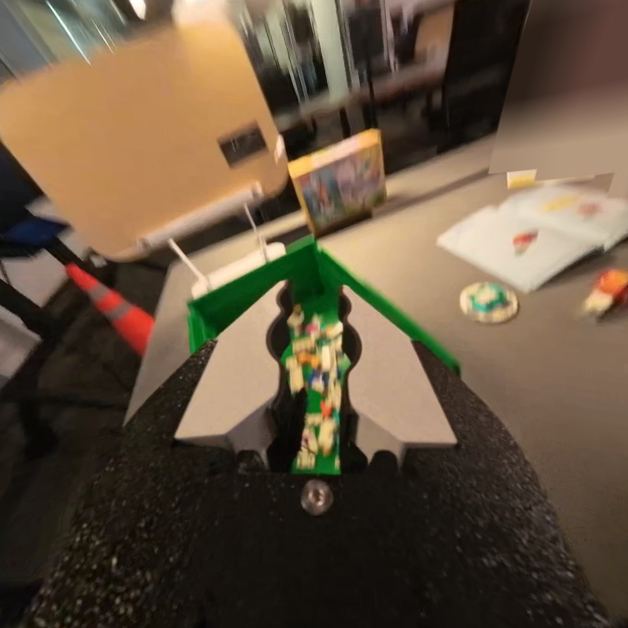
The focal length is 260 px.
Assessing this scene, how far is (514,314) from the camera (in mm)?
332

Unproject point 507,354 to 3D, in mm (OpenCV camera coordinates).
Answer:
(221, 46, 300)

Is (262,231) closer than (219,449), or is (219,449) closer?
(219,449)

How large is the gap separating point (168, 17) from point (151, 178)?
238mm

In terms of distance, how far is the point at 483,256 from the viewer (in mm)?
411

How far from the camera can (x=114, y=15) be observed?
442.5cm

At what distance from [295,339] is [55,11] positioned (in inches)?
264.10

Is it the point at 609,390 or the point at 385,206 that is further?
the point at 385,206

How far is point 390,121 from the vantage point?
12.581ft

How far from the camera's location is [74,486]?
3.804ft

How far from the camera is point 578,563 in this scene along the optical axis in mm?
182

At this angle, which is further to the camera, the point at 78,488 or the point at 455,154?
the point at 78,488

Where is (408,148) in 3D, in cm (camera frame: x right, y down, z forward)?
(103.9, -182.4, 290.0)

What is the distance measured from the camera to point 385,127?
3.702 meters

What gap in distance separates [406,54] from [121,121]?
2774mm

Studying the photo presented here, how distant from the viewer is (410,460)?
0.202 ft

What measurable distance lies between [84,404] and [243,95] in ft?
4.301
